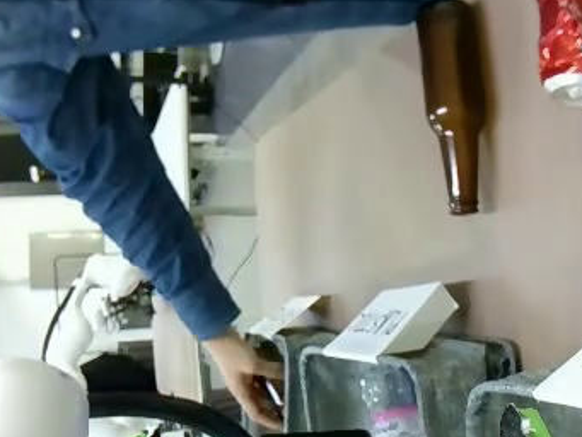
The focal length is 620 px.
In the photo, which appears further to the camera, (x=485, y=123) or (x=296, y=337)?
(x=296, y=337)

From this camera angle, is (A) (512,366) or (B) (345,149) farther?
(B) (345,149)

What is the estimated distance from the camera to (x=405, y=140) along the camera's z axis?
68.3 cm

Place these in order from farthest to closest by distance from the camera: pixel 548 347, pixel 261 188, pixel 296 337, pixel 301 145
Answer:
pixel 261 188
pixel 301 145
pixel 296 337
pixel 548 347

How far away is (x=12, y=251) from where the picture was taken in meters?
5.581

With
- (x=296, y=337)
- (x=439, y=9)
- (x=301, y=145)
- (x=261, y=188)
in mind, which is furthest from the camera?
(x=261, y=188)

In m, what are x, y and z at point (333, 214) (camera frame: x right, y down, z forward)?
(0.060, -0.006, 0.875)

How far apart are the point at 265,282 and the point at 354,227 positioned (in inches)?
16.22

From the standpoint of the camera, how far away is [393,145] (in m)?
0.705

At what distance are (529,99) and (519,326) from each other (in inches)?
7.46

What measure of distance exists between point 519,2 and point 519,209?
0.592 feet

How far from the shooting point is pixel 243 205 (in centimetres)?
245.1

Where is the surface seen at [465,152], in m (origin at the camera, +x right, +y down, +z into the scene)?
(0.151, -0.060, 0.528)

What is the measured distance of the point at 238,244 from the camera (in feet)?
7.862

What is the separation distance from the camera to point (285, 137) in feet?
3.547

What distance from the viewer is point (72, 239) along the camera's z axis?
19.082 feet

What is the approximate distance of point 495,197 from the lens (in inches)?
20.72

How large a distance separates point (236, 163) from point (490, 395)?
6.989 ft

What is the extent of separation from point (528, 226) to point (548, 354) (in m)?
0.106

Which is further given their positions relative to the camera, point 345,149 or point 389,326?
point 345,149

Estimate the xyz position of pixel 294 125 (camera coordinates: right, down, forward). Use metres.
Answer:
(0.005, -0.158, 1.044)

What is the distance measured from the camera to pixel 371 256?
755 mm

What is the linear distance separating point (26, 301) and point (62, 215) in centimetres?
89.3
